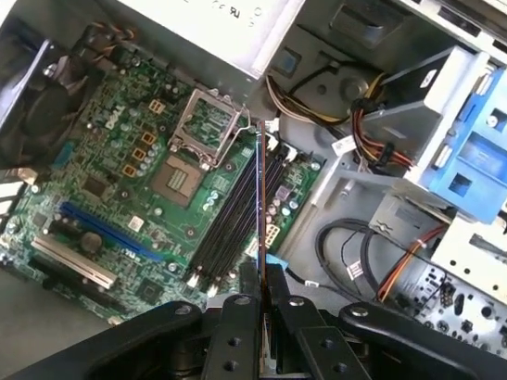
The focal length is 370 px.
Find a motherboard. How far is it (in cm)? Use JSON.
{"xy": [137, 222], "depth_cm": 36.0}
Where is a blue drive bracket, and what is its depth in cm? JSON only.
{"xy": [486, 148], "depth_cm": 21.3}
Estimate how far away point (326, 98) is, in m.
0.37
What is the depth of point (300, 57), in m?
0.37
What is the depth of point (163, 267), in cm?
36.2
